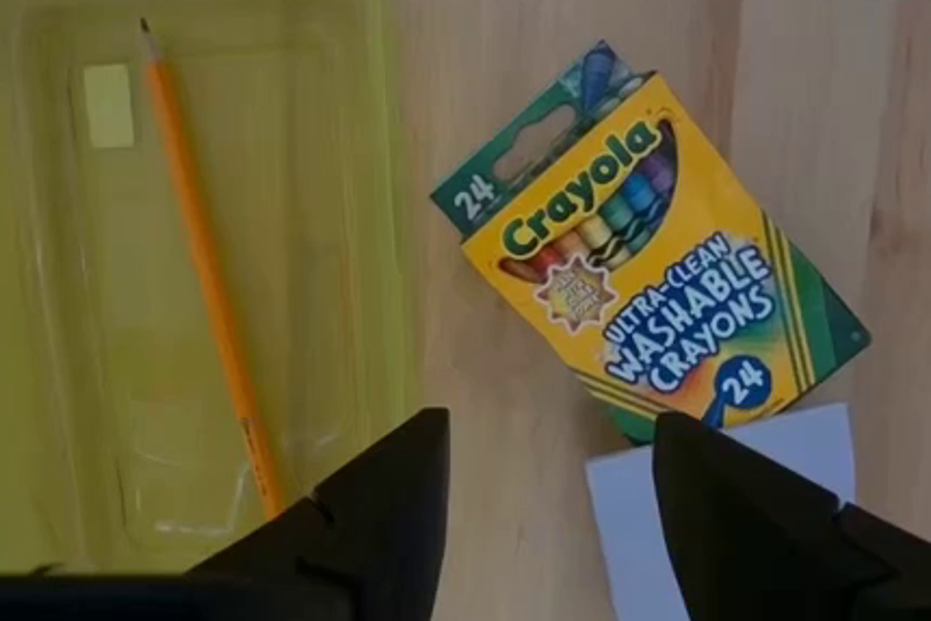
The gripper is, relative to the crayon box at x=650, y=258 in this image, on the left.
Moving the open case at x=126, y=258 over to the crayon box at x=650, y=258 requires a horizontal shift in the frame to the right.
